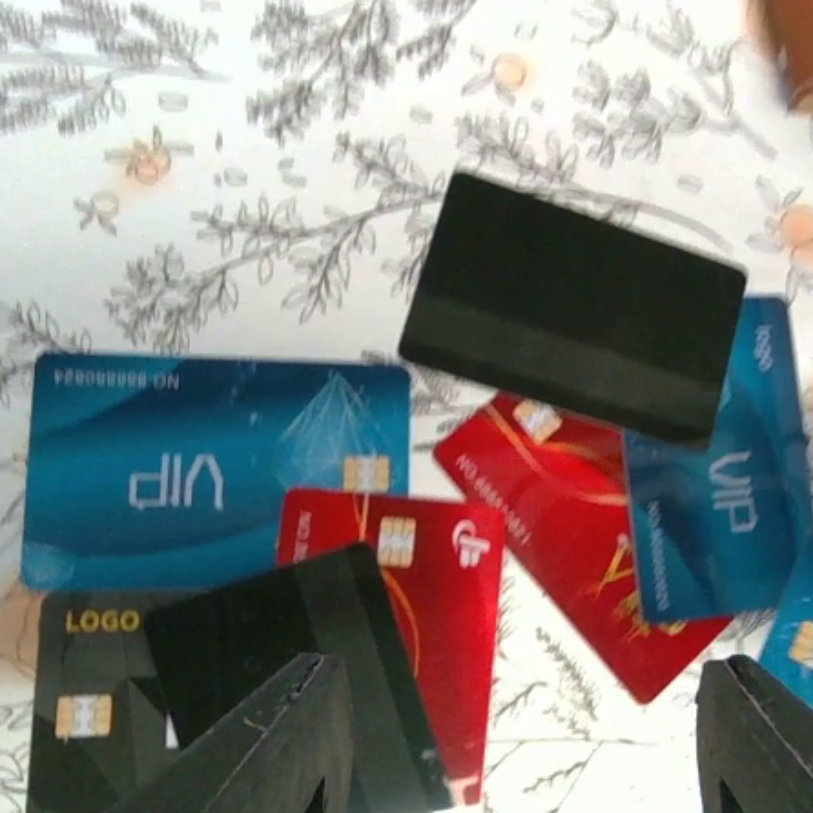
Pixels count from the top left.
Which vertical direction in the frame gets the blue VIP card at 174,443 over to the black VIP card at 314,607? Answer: down
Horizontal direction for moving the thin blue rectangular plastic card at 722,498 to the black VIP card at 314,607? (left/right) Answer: left
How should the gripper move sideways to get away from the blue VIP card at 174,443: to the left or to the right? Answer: right
